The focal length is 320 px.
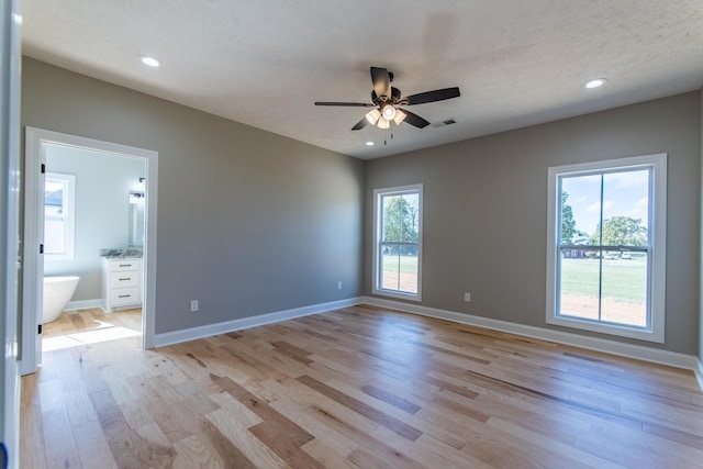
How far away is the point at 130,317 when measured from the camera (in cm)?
469

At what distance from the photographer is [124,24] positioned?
230 centimetres

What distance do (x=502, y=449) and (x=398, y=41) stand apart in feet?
9.38

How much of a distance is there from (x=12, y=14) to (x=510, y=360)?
12.7 feet

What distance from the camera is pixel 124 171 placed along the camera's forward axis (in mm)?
5578

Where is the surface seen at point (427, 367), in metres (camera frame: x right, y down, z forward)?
(0.74, 1.29, 3.10)

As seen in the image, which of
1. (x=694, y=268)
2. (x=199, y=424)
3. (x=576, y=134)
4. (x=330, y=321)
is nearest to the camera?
(x=199, y=424)

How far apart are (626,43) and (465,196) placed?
256 cm

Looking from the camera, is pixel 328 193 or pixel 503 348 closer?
pixel 503 348

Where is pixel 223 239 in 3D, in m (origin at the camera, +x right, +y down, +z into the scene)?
(-1.64, 0.07, 4.08)

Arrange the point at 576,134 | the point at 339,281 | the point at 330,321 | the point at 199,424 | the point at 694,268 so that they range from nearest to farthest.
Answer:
1. the point at 199,424
2. the point at 694,268
3. the point at 576,134
4. the point at 330,321
5. the point at 339,281

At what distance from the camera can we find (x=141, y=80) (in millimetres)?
3129

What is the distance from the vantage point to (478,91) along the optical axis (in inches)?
127

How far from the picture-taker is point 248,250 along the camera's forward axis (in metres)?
4.34

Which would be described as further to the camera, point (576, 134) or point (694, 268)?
point (576, 134)

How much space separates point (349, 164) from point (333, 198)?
78 cm

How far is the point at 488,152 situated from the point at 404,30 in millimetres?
2759

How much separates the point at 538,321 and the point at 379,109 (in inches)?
131

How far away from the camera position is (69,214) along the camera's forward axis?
5.06m

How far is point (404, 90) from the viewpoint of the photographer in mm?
3195

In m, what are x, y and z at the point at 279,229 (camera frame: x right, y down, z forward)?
(-1.06, -0.08, 4.70)

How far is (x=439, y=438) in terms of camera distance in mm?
2029

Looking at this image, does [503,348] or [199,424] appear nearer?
[199,424]
